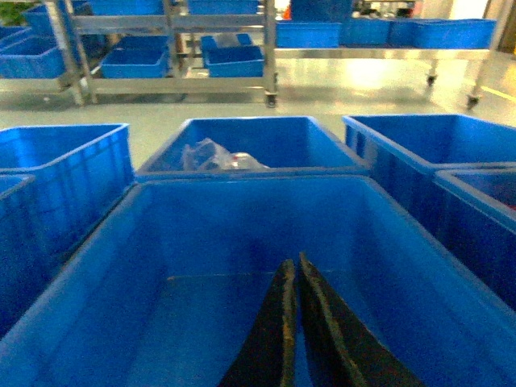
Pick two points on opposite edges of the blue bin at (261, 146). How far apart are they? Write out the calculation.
True span ≈ 34.1 cm
Edge pixels: (158, 150), (343, 144)
Span in the image = √((343 − 158)² + (150 − 144)²) = 185 px
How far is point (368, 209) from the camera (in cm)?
41.8
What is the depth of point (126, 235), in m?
0.359
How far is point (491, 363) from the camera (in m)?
0.212
